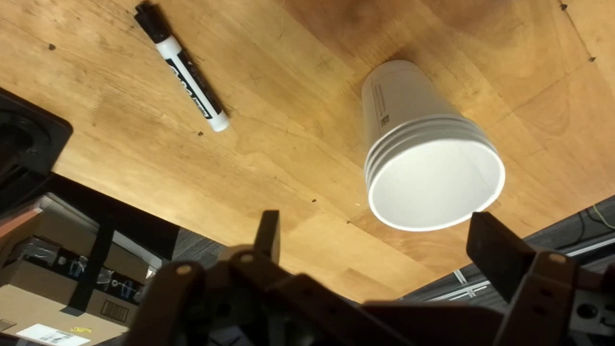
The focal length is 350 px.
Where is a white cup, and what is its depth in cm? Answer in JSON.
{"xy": [434, 166], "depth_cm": 25.4}
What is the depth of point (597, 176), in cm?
43.0
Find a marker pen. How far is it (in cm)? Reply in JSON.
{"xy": [148, 16], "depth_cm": 26.6}
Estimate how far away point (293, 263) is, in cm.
53.5
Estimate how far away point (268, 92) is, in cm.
33.3
